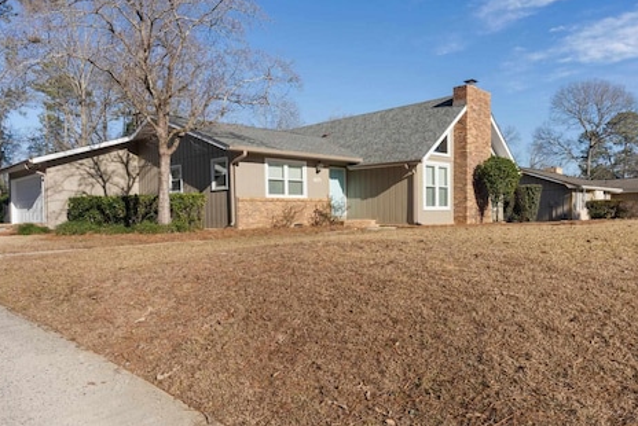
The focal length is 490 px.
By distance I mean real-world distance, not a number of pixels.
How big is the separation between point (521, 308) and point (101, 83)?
23.8 metres

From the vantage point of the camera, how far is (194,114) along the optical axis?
51.3ft

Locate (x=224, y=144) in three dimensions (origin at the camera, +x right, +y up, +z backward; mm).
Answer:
(-2937, 2128, -15532)

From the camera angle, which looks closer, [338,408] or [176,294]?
[338,408]

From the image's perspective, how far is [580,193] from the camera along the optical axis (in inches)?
1103

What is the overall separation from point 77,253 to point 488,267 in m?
7.97

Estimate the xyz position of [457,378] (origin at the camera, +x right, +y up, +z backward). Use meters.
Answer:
(0.91, -1.09, -3.13)

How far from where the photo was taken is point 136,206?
17187 millimetres

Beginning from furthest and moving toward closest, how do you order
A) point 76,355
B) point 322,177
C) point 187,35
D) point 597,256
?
1. point 322,177
2. point 187,35
3. point 597,256
4. point 76,355

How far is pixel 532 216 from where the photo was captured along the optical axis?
882 inches

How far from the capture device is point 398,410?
2942 mm

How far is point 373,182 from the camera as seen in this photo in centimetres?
1887

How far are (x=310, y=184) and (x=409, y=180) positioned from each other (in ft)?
11.9

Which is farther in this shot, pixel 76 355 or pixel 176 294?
pixel 176 294

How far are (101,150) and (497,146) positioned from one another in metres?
16.8

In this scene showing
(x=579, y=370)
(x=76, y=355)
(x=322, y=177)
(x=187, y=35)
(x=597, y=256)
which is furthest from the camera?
(x=322, y=177)

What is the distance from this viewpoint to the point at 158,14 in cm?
1490

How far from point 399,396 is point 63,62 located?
21450mm

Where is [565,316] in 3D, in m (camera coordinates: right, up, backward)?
(1.96, -0.82, -3.75)

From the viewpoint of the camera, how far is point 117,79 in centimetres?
1529

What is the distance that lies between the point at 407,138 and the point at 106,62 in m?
10.6

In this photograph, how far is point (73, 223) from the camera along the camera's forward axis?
1662cm
